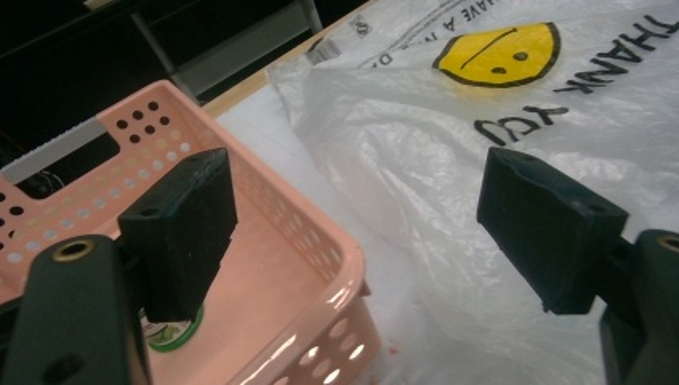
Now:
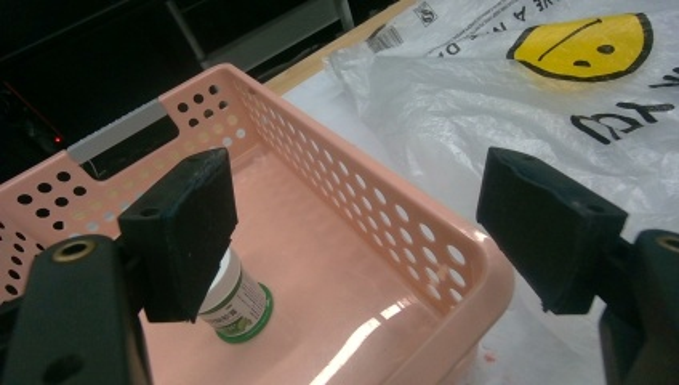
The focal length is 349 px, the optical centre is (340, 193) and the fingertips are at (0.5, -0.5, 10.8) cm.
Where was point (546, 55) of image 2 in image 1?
[468, 63]
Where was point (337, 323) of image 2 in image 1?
[264, 323]
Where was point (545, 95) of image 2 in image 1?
[459, 102]
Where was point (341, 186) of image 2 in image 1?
[261, 196]
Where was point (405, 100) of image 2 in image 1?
[328, 110]
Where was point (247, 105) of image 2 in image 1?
[187, 120]
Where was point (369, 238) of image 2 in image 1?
[292, 244]
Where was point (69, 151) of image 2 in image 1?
[3, 171]
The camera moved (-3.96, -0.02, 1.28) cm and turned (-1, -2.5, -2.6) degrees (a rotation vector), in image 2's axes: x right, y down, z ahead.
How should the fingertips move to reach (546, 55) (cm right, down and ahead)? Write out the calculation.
Match in image 1: (468, 63)
Lens distortion: small
Corrected for the turn = (468, 63) rotated by (1, 2.5, 2.6) degrees = (493, 60)
Shift in x = 493 − 546 = -53 px
Pixels from centre = 493 − 340 = 153 px
Depth = (focal length × move right − pixels from centre × move ahead) / shift = (349 × (-3.96) − 153 × 1.28) / (-53) = (-1382.04 − 195.84) / (-53) = -1577.88 / (-53) = 29.8 cm
Right of the camera ≈ 17.8 cm
Down from the camera ≈ -11.9 cm
From the fingertips = (right, down, depth) − fingertips = (17.8, -11.9, 29.8) − (0.5, -0.5, 10.8) = (17.3, -11.4, 19.0) cm
Between the fingers? no
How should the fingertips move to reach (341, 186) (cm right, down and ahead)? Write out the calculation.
Match in image 1: (261, 196)
Lens distortion: small
Corrected for the turn = (261, 196) rotated by (1, 2.5, 2.6) degrees = (277, 187)
Shift in x = 277 − 341 = -64 px
Pixels from centre = 277 − 340 = -63 px
Depth = (focal length × move right − pixels from centre × move ahead) / shift = (349 × (-3.96) − (-63) × 1.28) / (-64) = (-1382.04 − (-80.64)) / (-64) = -1301.4 / (-64) = 20.3 cm
Right of the camera = (x − centre x) × depth / focal length = (341 − 340) × 20.3 / 349 = 0.1 cm
Down from the camera = (y − centre y) × depth / focal length = (186 − 193) × 20.3 / 349 = -0.4 cm
From the fingertips = (right, down, depth) − fingertips = (0.1, -0.4, 20.3) − (0.5, -0.5, 10.8) = (-0.4, 0.1, 9.5) cm
Between the fingers? no
